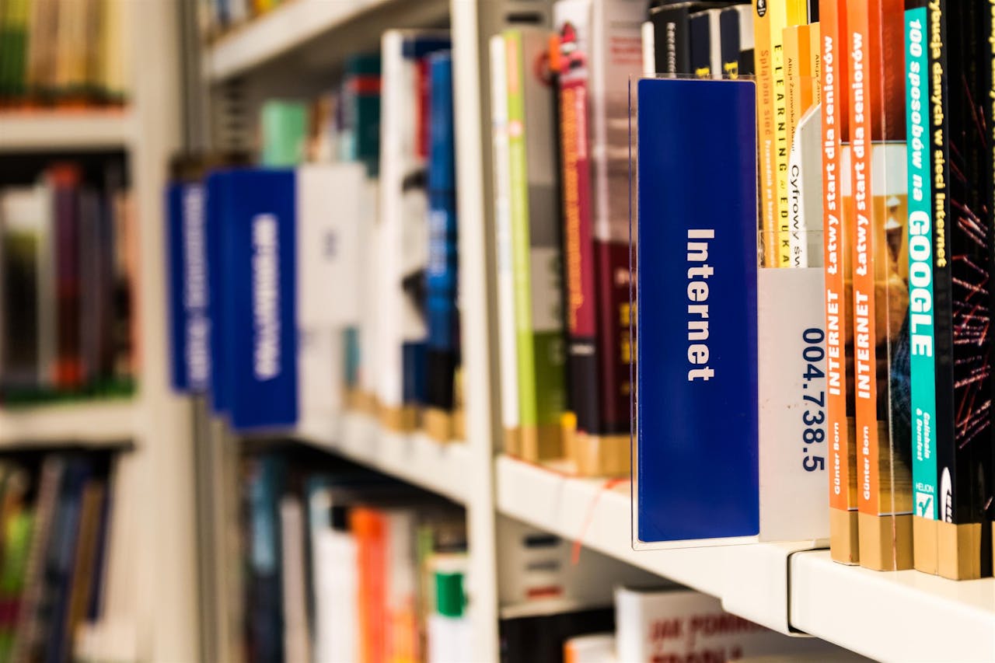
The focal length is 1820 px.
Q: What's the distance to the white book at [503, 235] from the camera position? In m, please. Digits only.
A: 1.014
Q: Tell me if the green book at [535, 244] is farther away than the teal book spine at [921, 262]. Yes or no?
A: yes
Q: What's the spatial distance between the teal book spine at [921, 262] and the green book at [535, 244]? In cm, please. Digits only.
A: 30.1
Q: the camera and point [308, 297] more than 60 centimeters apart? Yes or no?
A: yes
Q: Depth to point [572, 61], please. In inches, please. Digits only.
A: 37.2
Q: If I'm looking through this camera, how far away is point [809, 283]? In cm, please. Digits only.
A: 77.0
